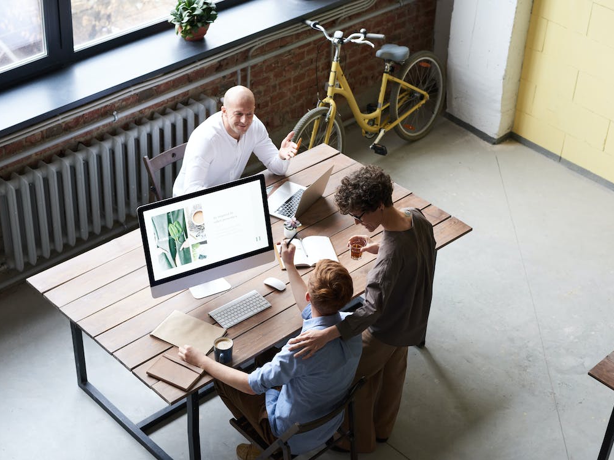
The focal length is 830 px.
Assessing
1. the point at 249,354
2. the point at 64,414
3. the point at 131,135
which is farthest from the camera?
the point at 131,135

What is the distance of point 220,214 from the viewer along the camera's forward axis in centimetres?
361

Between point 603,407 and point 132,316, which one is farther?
point 603,407

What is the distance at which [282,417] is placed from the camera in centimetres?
347

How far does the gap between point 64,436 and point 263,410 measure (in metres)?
1.20

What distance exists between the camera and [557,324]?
4950 mm

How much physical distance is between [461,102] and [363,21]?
3.46 feet

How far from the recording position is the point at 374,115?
6.16m

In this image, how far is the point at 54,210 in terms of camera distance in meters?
4.96

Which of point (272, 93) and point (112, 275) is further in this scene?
point (272, 93)

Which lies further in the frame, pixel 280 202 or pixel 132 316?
pixel 280 202

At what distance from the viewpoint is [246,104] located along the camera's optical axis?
4.33 metres

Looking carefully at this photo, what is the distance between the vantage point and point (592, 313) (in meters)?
5.03

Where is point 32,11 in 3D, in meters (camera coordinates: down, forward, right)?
(-1.26, 4.80, -1.58)

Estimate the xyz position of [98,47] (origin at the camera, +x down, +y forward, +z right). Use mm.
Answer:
(-1141, 5221, -1302)

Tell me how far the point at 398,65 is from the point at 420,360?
117 inches

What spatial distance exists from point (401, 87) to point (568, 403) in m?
2.78

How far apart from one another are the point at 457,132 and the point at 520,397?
2.79 m

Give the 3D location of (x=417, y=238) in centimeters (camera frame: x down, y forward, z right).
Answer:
(4, 355, 47)

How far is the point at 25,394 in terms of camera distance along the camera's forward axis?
4417 millimetres

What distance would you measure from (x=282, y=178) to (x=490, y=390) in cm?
162

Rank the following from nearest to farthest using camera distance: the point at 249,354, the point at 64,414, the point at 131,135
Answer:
the point at 249,354
the point at 64,414
the point at 131,135

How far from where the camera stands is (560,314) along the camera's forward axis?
5012 millimetres
